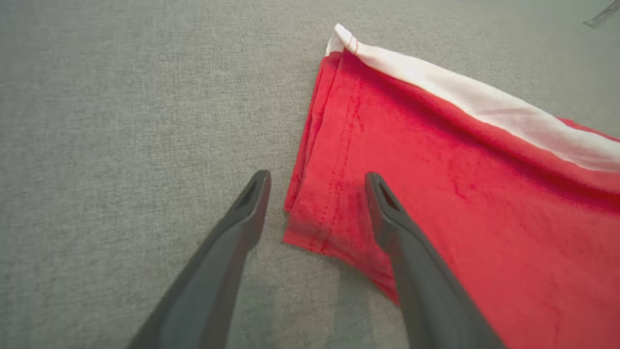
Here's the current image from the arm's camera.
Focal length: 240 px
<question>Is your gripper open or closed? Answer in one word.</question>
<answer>Open</answer>
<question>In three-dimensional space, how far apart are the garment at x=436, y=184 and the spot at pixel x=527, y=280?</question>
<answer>Around 6 cm.</answer>
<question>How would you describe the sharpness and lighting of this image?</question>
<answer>Slightly soft, fairly even lighting</answer>
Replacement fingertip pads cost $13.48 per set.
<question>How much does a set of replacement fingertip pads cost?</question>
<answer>$13.48 per set</answer>
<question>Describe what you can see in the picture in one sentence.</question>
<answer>Two dark gripper fingers are over a folded red cloth item with a white strip, lying on a grey fabric-like surface.</answer>
